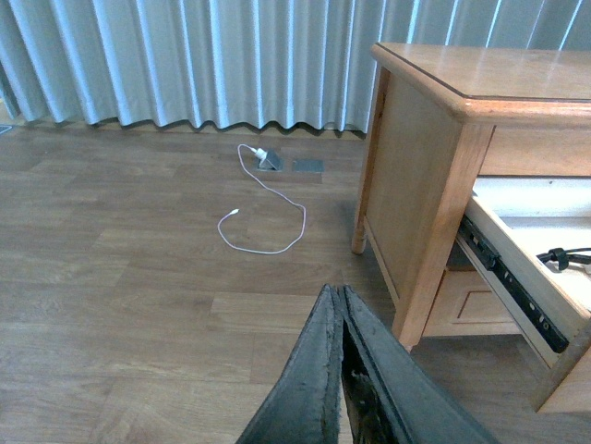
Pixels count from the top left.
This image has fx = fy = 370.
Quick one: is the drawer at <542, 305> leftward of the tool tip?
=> No.
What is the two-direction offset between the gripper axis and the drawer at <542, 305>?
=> 22.9 centimetres right, 17.1 centimetres down.
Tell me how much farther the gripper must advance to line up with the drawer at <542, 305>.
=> Roughly 18.9 centimetres.
